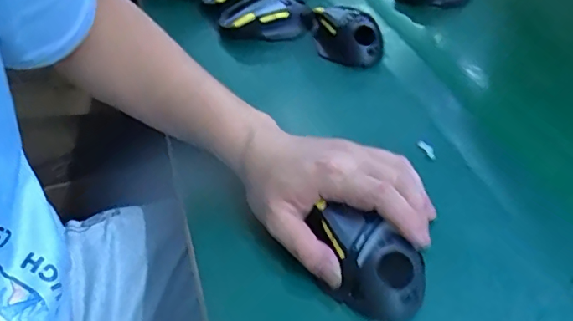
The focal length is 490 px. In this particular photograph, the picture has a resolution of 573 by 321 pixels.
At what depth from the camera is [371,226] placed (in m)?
0.34

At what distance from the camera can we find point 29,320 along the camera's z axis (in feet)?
1.13

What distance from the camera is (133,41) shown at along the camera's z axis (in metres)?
0.44

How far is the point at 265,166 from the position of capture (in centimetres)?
38.3

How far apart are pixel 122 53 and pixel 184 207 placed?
15.3cm

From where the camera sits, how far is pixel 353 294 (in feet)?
1.10

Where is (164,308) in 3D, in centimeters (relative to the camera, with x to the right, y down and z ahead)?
(-12.0, 14.7, 48.2)

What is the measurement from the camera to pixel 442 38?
2.530 ft

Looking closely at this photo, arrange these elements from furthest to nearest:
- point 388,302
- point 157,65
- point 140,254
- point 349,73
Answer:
point 349,73, point 140,254, point 157,65, point 388,302

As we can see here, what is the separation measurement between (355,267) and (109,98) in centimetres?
27.5

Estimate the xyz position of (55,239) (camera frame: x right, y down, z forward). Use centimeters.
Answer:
(-18.8, 6.4, 39.7)

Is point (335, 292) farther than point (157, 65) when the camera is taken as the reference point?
No

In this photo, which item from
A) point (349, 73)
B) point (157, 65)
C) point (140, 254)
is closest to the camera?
point (157, 65)

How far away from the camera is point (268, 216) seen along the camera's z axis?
0.37 meters

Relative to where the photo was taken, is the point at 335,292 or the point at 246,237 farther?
the point at 246,237

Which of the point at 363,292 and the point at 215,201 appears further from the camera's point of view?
the point at 215,201

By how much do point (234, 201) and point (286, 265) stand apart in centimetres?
7.1

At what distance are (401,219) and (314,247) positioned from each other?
2.53 inches

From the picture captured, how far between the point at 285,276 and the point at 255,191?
7.1 centimetres

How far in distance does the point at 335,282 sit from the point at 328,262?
1.4 centimetres

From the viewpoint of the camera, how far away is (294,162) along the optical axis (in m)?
0.37

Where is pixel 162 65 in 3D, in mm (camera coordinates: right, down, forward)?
(-110, -84, 437)

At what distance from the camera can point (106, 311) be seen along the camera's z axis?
0.44 metres
